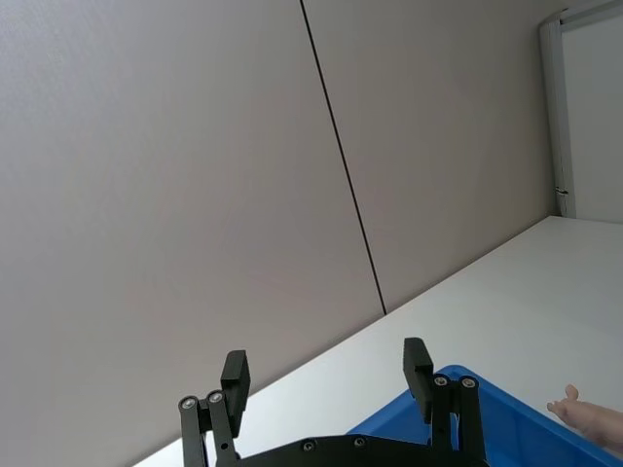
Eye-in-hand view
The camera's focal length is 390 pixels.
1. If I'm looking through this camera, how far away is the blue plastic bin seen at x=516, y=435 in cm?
30.9cm
